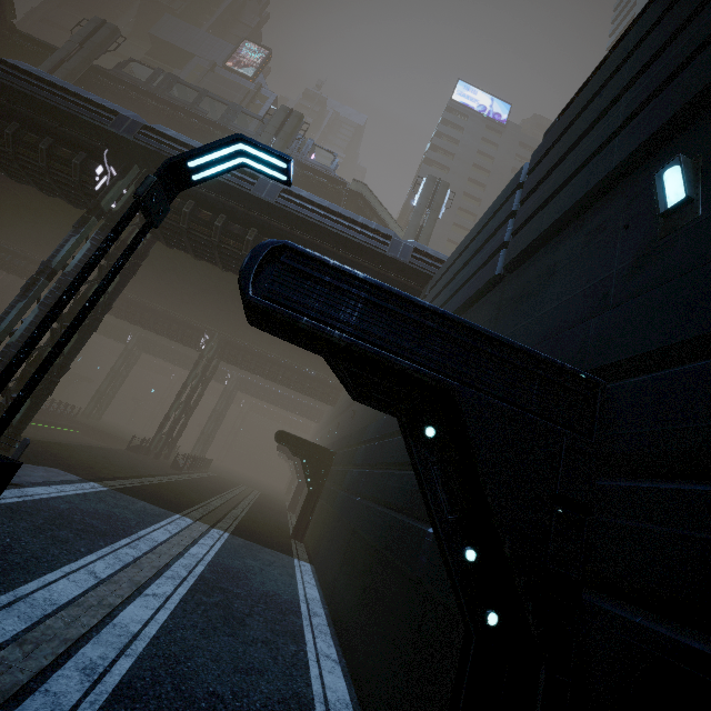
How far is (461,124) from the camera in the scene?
55.6m

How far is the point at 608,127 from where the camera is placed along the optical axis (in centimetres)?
557

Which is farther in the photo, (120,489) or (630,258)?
(120,489)

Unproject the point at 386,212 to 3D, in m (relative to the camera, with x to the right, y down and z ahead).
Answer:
(2.75, -12.85, 32.00)

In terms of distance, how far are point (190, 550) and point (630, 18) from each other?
6542cm

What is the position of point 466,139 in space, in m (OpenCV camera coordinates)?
(17.04, -33.32, 54.81)

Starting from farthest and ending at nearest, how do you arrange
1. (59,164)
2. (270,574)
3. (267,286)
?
(59,164) > (270,574) > (267,286)

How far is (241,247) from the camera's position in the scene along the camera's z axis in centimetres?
1454

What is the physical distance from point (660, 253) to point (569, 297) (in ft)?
4.33

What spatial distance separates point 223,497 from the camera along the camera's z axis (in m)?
23.9

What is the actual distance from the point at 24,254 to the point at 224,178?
2960 centimetres

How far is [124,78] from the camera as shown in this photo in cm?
3062

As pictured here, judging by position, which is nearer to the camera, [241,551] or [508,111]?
[241,551]

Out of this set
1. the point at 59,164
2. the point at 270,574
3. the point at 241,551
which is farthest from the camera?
the point at 59,164

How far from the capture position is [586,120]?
6.46 metres

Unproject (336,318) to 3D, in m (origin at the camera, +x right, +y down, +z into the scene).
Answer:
(-0.17, -0.33, 3.14)

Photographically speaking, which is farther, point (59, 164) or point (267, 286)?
point (59, 164)

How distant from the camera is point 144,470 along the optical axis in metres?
22.0

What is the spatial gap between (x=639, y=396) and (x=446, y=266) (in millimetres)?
10310

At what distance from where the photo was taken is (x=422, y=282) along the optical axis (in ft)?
49.5

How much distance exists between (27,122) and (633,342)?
20.7m

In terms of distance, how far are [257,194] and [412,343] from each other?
43.0 feet

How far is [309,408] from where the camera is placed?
47.9 metres
